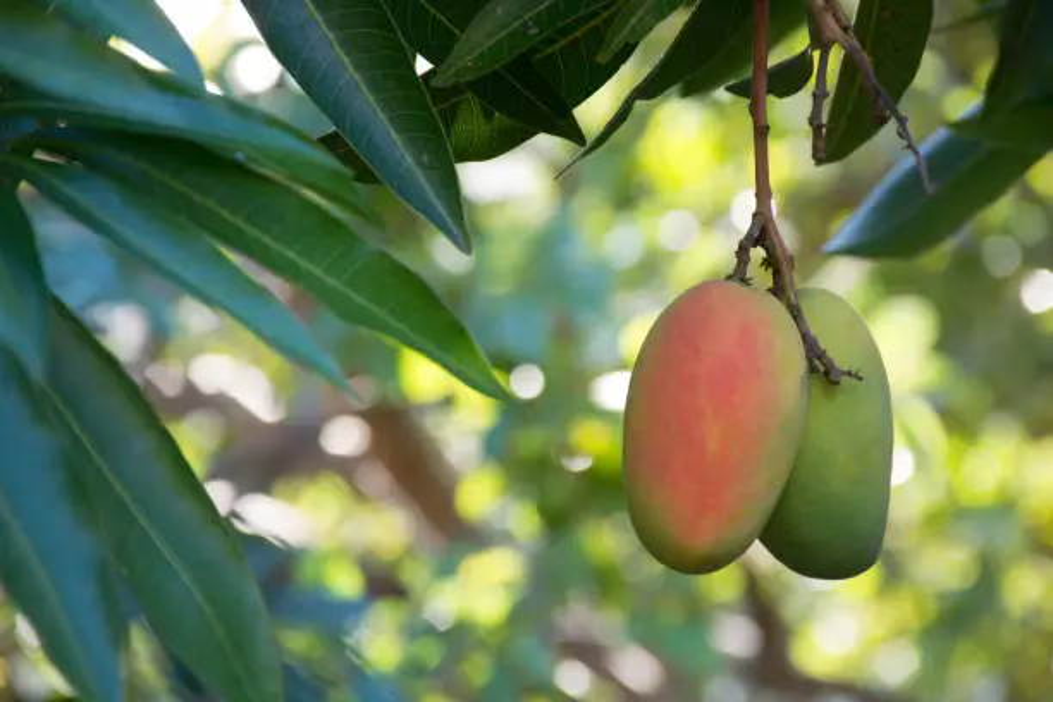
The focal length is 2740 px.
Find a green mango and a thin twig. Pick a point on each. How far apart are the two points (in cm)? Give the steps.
Green mango: pixel (837, 456), depth ≈ 111.5 cm
Thin twig: pixel (819, 104), depth ≈ 114.8 cm
Difference across the image ≈ 14.7 cm
Depth difference = 114.8 − 111.5 = 3.3 cm
Total distance = √(difference across the image² + depth difference²) = √(14.7² + 3.3²) = 15.1 cm
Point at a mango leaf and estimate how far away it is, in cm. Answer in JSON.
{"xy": [289, 243], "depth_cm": 106.9}
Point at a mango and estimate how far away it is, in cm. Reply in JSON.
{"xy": [713, 425], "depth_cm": 108.4}
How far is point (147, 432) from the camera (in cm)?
109.9
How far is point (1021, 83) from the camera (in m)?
1.269
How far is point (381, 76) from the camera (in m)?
1.110
